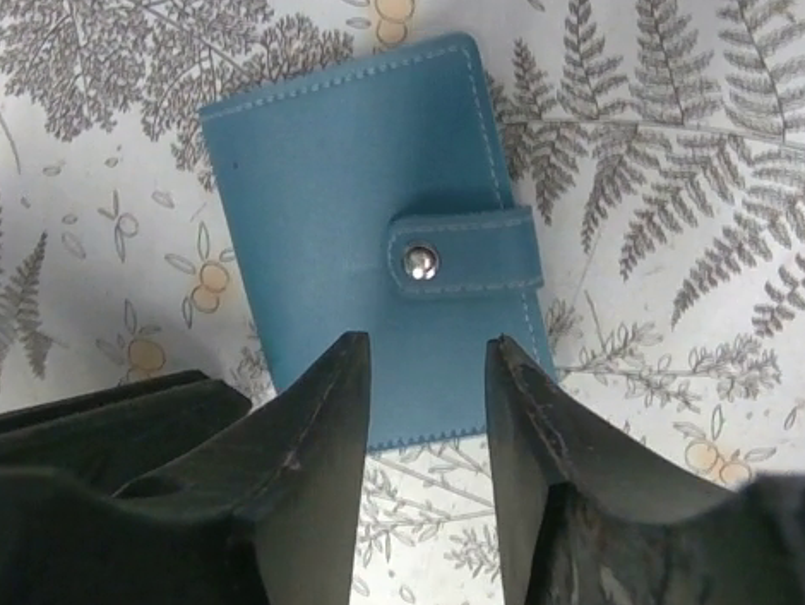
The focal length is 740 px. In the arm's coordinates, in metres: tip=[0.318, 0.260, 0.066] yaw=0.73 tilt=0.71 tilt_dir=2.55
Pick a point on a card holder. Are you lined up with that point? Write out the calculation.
Card holder: pixel (367, 223)
Where the gripper would land if lowered vertically: (462, 299)
Gap right in the picture ~ -0.026 m
Gap up in the picture ~ 0.019 m
Picture right, in the arm's axes = (cos(yaw), sin(yaw)) = (cos(0.73), sin(0.73)) = (0.745, 0.667)
Picture up, in the arm's axes = (-sin(yaw), cos(yaw)) = (-0.667, 0.745)
Move = gap right * picture right + gap up * picture up = -0.026 * (0.745, 0.667) + 0.019 * (-0.667, 0.745) = (-0.032, -0.003) m
Target = tip + move = (0.318, 0.260) + (-0.032, -0.003) = (0.286, 0.257) m
Length of the move = sqrt((-0.032)**2 + (-0.003)**2) = 0.032 m
Lined up (within 0.02 m)? 0.032 >= 0.02, so no
